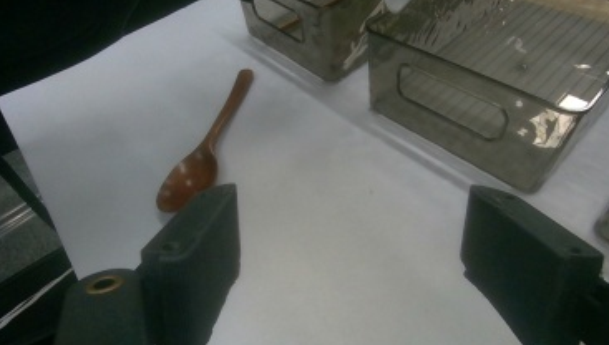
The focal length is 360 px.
(1) Distance from camera to the brown wooden spoon at (x=201, y=151) minus distance to the surface at (x=516, y=126): what is it?
(A) 0.057 m
(B) 0.089 m
Solution: (B) 0.089 m
(2) Now determine: the surface at (x=409, y=170) or the surface at (x=221, y=199), which is farther from the camera?
(A) the surface at (x=221, y=199)
(B) the surface at (x=409, y=170)
Solution: (B) the surface at (x=409, y=170)
(3) Can you tell if the surface at (x=594, y=80) is closer to the camera than the surface at (x=405, y=251)?
(A) No
(B) Yes
Solution: (A) No
(4) Relative to the camera, is the surface at (x=430, y=146) farther off than the surface at (x=387, y=261)?
(A) No
(B) Yes
Solution: (B) Yes
(5) What is the direct line distance between the surface at (x=594, y=80) and the brown wooden spoon at (x=201, y=151)?
(A) 0.648 m
(B) 0.338 m
Solution: (B) 0.338 m
